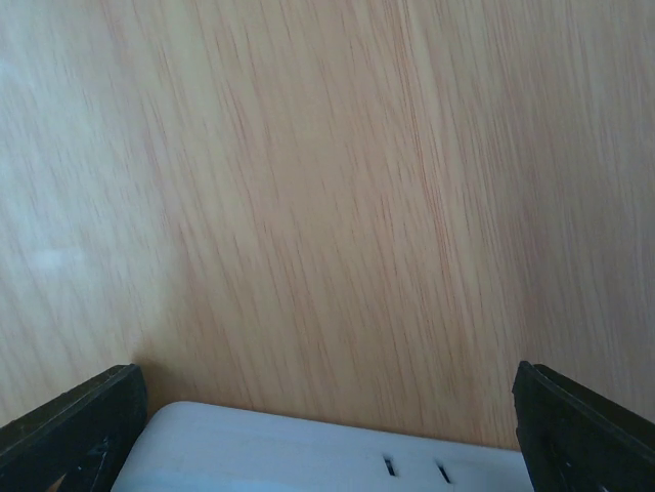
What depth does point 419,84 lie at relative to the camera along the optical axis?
0.317ft

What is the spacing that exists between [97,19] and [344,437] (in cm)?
11.2

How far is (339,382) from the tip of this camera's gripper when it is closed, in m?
0.010

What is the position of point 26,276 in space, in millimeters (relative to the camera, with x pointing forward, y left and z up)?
(93, 70, -8)

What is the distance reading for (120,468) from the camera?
0.084 m

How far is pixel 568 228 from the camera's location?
4.14 inches

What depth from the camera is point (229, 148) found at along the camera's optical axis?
0.309ft

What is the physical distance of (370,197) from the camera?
0.099 metres

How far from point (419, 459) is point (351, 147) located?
77 millimetres

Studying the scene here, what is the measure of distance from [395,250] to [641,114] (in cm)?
7.3

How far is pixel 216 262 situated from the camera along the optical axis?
9.7 centimetres

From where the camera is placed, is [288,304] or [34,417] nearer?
[34,417]

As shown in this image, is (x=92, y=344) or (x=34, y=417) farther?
(x=92, y=344)

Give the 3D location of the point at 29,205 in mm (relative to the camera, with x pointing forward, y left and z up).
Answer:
(91, 68, 9)

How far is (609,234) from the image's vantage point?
10.7 cm

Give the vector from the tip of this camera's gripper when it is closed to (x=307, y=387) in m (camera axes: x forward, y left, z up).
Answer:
(0.008, 0.005, -0.003)

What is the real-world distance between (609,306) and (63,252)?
0.463 ft

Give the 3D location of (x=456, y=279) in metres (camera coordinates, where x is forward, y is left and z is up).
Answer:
(0.104, -0.034, -0.009)

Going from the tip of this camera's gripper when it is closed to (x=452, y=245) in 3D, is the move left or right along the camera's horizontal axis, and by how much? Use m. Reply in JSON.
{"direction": "right", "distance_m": 0.032}

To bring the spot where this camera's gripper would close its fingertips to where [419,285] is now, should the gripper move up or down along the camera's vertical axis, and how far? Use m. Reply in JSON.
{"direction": "up", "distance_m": 0.023}

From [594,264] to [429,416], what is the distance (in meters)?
0.060

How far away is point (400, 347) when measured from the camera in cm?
10.5

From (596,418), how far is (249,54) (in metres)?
0.099

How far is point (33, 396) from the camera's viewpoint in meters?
0.097

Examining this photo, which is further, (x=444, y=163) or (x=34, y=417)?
(x=444, y=163)
